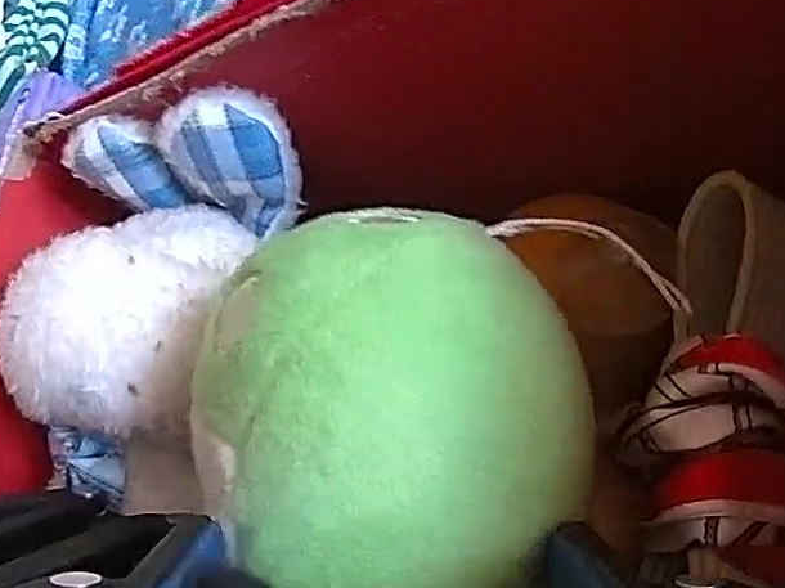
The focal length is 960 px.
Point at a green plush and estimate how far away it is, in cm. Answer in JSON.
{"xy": [393, 391], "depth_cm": 13.2}
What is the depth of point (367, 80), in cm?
20.5
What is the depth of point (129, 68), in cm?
23.2
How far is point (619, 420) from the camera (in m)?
0.20
